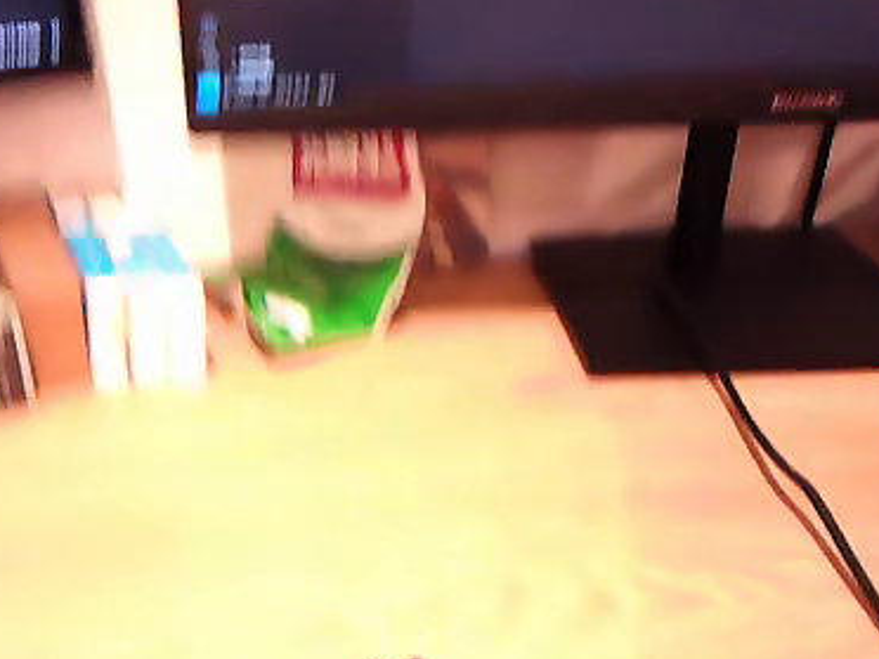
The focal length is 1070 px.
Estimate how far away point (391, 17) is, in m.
0.464
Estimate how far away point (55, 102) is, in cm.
57.8
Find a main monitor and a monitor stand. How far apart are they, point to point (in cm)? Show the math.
Main monitor: at (712, 8), depth ≈ 46.6 cm
Monitor stand: at (792, 298), depth ≈ 56.5 cm
Difference across the image ≈ 13.3 cm
Depth difference = 56.5 - 46.6 = 9.9 cm
Distance = sqrt(difference across the image^2 + depth difference^2) = sqrt(13.3^2 + 9.9^2) = 16.6 cm
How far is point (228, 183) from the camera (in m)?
0.615
